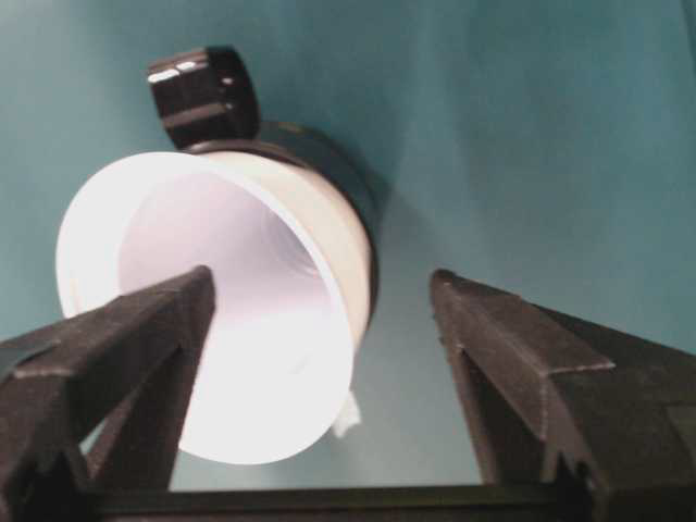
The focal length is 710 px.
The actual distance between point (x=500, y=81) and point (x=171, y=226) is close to 12.1 cm.
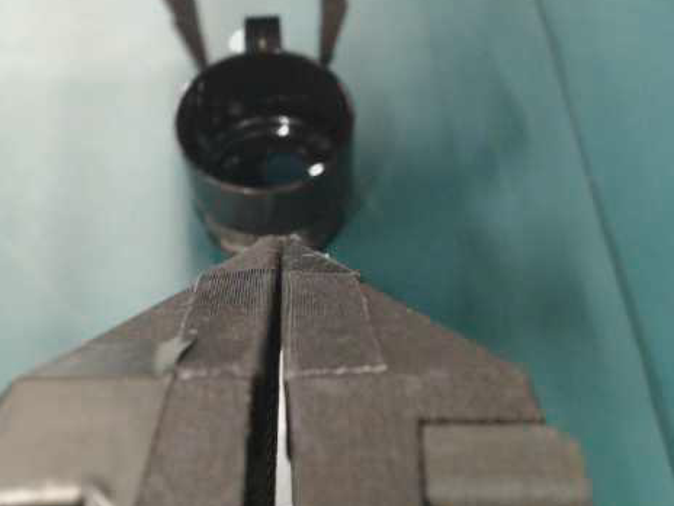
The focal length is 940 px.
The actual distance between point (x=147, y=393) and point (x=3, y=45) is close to 44.9 cm.
